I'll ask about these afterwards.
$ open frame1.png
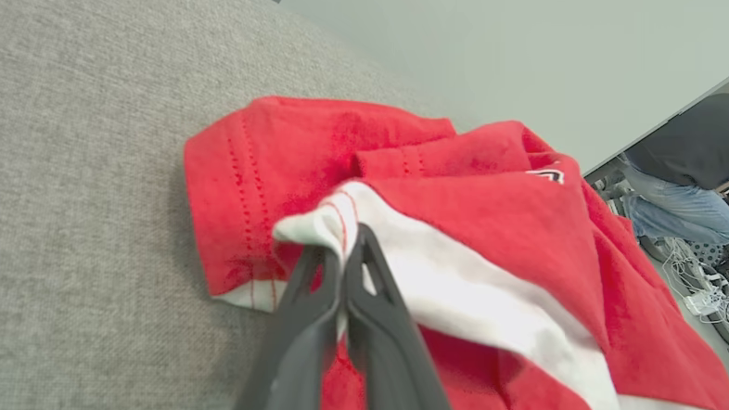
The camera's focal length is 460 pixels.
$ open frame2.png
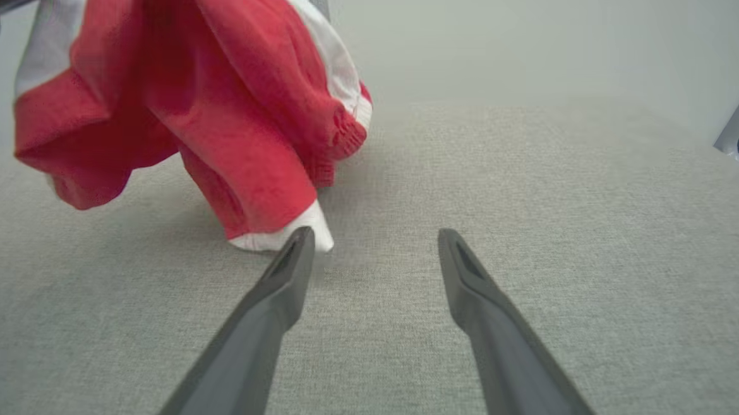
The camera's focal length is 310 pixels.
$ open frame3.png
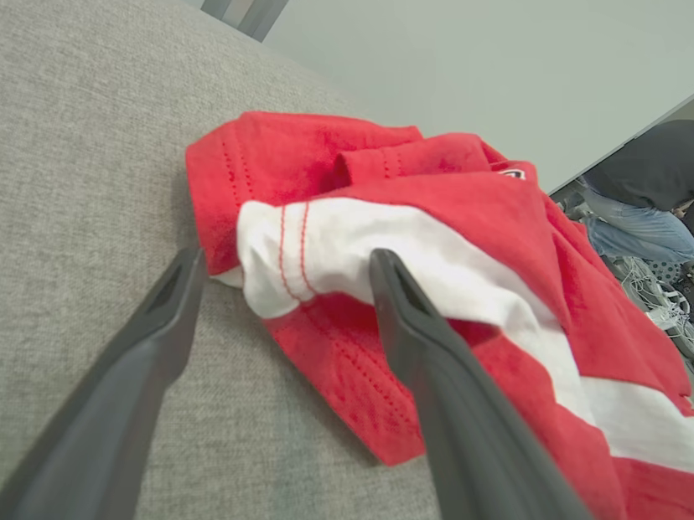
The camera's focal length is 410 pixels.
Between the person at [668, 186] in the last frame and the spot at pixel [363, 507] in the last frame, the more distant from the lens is the person at [668, 186] in the last frame.
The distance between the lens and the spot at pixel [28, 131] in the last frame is 103 millimeters.
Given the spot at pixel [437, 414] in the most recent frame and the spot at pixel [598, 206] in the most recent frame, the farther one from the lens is the spot at pixel [598, 206] in the most recent frame.
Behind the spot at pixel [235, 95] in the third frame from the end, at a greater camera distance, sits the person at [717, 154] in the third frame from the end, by 1776 millimeters.
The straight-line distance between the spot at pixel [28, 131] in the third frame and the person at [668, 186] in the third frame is 2406 millimeters.
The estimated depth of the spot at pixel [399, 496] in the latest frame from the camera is 130 millimeters.
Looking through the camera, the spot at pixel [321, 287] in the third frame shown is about 104 millimeters away.
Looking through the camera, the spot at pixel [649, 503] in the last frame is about 182 millimeters away.
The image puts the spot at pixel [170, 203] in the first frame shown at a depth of 124 millimeters.
